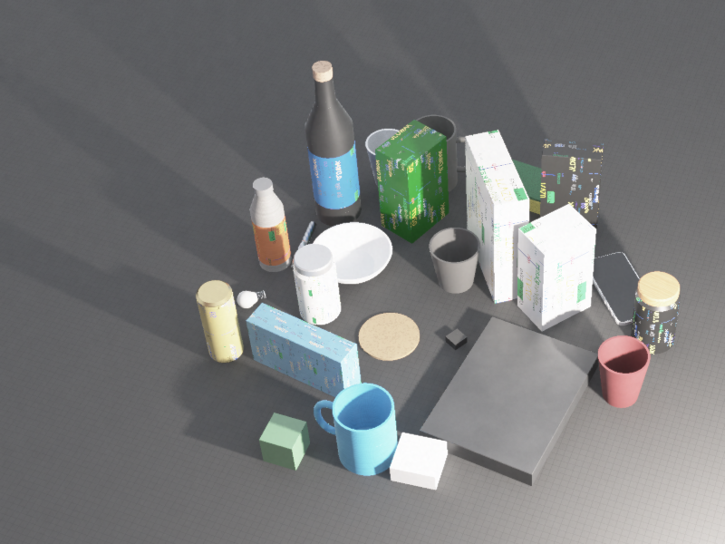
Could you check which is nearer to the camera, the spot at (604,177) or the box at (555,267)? box at (555,267)
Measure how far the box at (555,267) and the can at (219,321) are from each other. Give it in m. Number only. 0.50
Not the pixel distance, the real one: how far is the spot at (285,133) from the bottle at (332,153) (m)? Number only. 0.31
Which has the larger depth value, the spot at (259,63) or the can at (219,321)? spot at (259,63)
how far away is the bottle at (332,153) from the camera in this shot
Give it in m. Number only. 2.14
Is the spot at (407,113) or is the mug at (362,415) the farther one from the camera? spot at (407,113)
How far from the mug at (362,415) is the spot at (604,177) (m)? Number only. 0.65
